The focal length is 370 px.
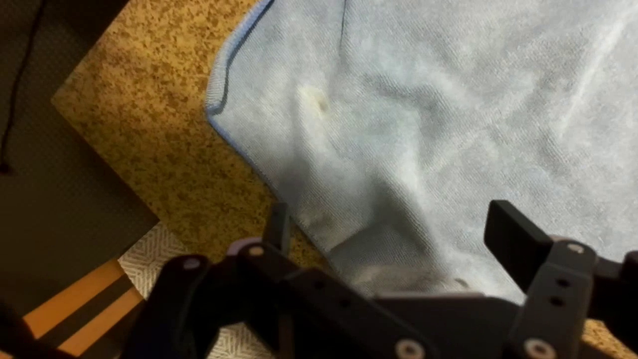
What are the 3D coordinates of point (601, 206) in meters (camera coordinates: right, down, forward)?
(0.218, 0.020, 0.285)

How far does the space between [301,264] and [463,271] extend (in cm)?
14.3

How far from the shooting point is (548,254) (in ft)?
0.405

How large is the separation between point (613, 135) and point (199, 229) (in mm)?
350

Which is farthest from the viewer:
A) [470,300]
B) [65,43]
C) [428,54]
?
[65,43]

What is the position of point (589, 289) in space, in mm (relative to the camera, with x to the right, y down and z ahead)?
(66, 27, 90)

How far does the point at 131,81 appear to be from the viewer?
320 millimetres

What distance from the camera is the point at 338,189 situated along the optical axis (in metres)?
0.308

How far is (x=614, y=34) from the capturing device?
0.254 metres

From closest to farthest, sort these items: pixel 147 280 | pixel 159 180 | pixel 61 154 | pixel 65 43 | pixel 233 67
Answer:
pixel 233 67 → pixel 159 180 → pixel 147 280 → pixel 65 43 → pixel 61 154

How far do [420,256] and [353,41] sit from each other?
0.180 meters

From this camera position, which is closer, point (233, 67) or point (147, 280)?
point (233, 67)

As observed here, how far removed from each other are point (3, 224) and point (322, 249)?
172.3 centimetres

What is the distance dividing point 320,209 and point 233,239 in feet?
0.306

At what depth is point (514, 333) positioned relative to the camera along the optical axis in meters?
0.074

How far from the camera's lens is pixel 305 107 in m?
0.298

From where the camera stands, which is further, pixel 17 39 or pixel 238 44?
pixel 17 39

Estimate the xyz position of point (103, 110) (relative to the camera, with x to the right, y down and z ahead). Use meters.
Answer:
(-0.197, -0.064, 0.331)

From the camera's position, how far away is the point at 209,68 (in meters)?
0.307

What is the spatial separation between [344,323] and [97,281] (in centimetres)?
61.6

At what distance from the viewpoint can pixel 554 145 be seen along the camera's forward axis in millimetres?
278

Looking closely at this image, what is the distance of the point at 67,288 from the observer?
0.534m

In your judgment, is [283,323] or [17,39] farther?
[17,39]
